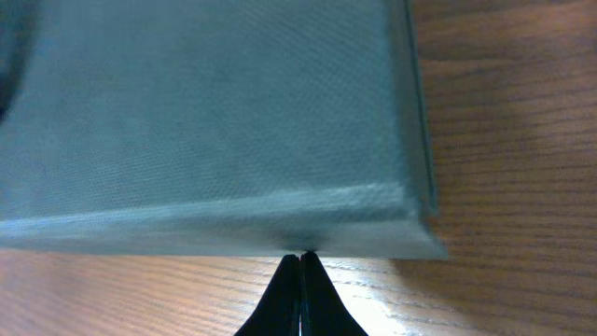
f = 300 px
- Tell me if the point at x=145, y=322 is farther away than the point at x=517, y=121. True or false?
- True
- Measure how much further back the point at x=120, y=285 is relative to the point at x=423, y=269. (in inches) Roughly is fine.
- Approximately 3 inches
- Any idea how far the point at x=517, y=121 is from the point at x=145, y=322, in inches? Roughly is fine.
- Approximately 8 inches
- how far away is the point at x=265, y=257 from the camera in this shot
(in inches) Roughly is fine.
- Approximately 6 inches
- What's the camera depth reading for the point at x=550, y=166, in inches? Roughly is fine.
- Approximately 4 inches
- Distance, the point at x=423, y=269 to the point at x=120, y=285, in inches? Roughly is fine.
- Approximately 7 inches
